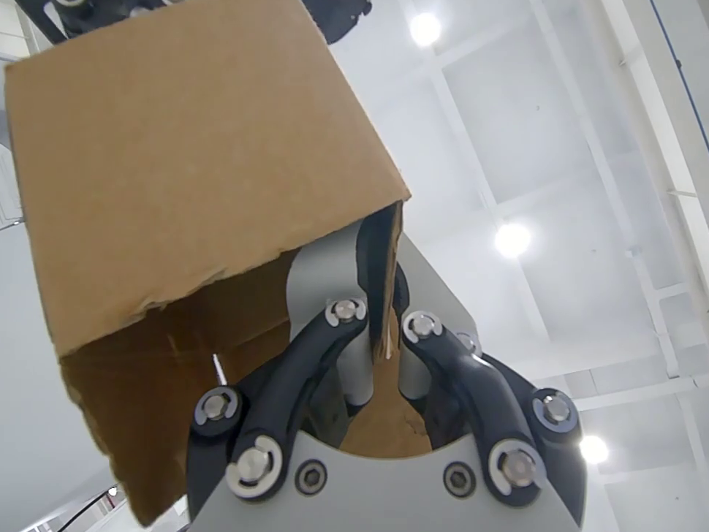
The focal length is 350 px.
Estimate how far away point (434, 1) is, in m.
4.575
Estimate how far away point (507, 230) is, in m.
4.808
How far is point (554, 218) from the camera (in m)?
4.623
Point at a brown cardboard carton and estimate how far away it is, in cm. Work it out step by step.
Position in the image: (195, 141)
Edges: (44, 312), (373, 130)
Span in pixels = √((373 − 44)² + (312 − 130)²) = 376 px
Physical span ≈ 9.5 cm
Distance from the camera = focal length × physical span ÷ span in pixels = 350 × 9.5 ÷ 376 = 8.8 cm
